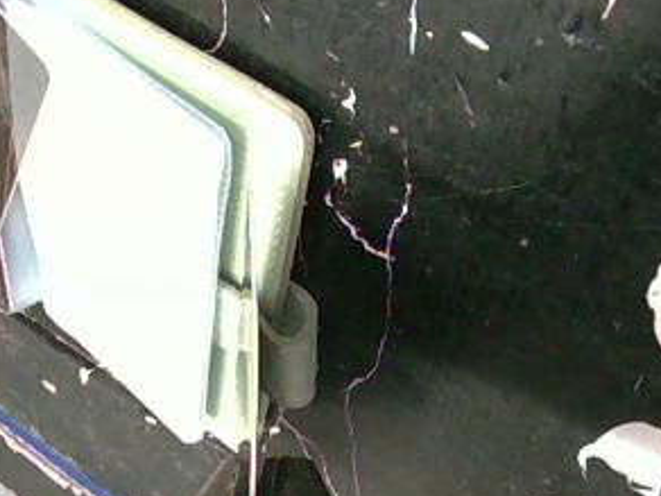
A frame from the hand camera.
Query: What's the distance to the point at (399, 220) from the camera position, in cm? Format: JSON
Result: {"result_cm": 15}
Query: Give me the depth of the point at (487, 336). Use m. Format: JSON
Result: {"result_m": 0.15}
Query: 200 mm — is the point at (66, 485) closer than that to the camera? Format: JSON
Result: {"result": false}
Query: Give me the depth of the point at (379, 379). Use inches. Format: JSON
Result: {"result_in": 7}
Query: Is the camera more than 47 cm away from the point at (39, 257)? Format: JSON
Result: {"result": false}
